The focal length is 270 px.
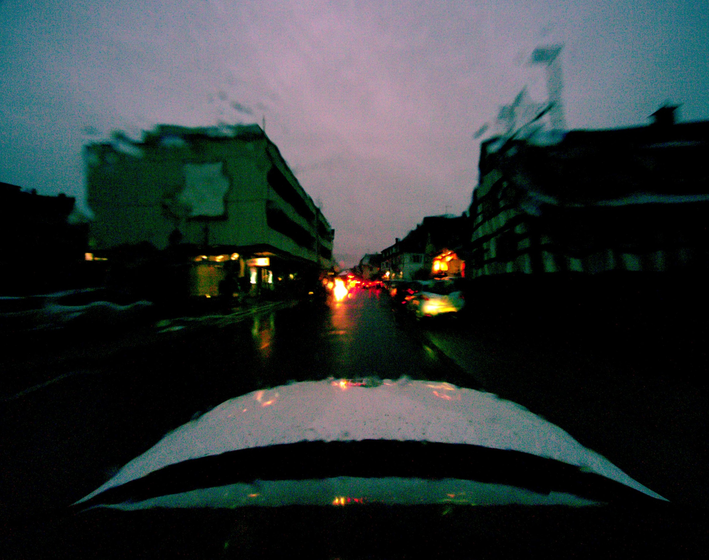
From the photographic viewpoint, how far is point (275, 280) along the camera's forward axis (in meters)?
24.0

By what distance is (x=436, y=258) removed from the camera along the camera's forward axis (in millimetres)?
32061

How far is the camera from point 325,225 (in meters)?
40.7

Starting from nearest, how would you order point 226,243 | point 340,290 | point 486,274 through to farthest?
point 486,274, point 226,243, point 340,290

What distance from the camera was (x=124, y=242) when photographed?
18.5 metres

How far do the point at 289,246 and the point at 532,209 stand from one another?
17808 millimetres

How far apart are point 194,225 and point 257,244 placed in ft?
15.0

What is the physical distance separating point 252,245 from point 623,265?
19035 mm

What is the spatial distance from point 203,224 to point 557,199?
19.5m

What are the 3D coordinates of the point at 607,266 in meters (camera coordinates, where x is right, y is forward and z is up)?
(9.25, 9.87, 0.45)

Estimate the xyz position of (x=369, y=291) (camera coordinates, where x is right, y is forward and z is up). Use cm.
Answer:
(168, 4630, -228)

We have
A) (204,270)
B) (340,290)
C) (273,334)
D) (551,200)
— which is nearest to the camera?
(551,200)

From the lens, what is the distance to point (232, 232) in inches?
695

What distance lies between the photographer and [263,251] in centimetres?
1817

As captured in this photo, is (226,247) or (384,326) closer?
(384,326)

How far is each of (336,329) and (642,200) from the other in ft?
38.8

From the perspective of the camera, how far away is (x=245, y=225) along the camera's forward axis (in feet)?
59.4

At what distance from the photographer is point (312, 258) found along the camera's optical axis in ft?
103

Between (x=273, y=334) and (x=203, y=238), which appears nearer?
(x=273, y=334)

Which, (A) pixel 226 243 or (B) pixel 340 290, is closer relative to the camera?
(A) pixel 226 243

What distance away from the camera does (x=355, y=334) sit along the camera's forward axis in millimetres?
7435

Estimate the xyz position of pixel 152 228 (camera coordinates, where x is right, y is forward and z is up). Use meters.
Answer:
(-14.30, 18.36, 3.39)

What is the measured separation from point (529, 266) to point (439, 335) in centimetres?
628
